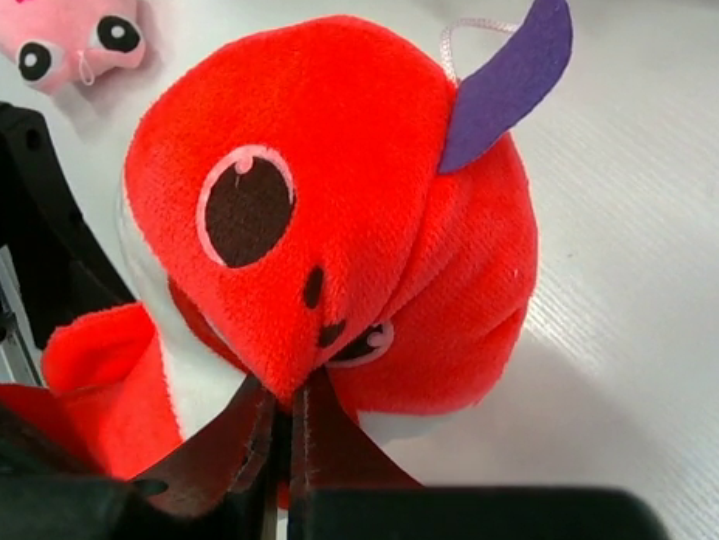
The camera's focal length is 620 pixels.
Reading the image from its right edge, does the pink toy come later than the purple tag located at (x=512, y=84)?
yes
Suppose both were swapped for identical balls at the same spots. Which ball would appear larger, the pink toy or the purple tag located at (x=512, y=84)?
the purple tag
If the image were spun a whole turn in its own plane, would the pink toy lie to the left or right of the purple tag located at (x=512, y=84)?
left
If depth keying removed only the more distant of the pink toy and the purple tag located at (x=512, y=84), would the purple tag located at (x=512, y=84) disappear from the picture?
no
